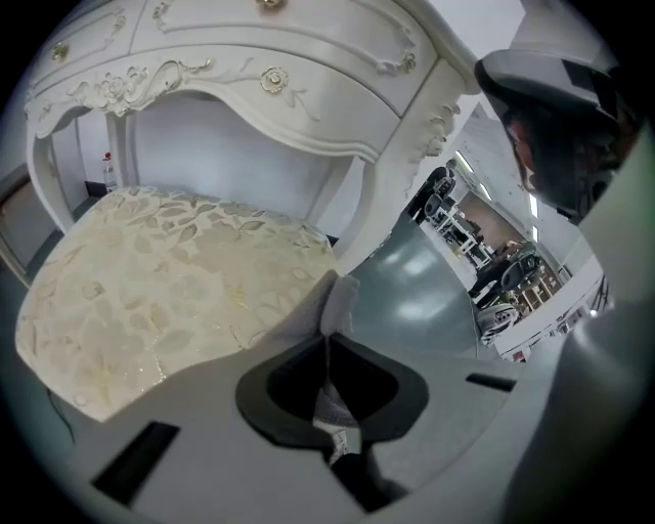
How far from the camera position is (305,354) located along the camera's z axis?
7.8cm

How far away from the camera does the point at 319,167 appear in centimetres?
56.2

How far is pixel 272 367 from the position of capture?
0.06m

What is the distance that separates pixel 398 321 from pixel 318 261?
0.88m

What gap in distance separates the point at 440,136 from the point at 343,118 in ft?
0.49

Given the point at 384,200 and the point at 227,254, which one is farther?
the point at 384,200

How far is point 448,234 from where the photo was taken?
13.746ft

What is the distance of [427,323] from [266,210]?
3.921 ft

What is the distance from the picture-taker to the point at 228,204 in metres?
0.17

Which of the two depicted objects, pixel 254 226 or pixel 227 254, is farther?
pixel 254 226

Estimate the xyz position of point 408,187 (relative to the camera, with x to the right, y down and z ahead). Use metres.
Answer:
(0.134, -0.117, 0.221)

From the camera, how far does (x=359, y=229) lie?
10.49 inches

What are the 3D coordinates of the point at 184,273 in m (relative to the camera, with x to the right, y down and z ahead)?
(-0.109, 0.011, 0.094)

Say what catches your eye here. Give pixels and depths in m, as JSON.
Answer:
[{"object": "thin pale grey cloth", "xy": [338, 300], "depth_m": 0.108}]

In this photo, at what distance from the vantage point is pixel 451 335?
0.96 meters

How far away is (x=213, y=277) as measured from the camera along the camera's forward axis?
0.341ft

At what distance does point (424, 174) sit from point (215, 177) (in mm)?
959

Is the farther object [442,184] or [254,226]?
[442,184]
